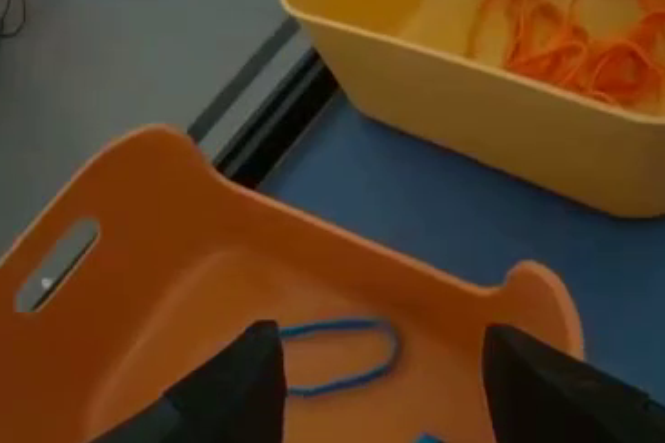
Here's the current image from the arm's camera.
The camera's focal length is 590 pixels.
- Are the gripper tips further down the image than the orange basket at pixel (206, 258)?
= yes
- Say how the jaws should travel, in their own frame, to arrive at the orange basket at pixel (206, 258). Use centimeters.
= left: 7.6, down: 4.7, forward: 17.7
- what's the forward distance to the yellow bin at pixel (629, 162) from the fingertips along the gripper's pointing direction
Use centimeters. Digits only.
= 10.4
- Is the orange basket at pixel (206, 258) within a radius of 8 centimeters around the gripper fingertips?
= no
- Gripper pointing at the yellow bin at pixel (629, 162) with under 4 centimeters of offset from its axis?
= no
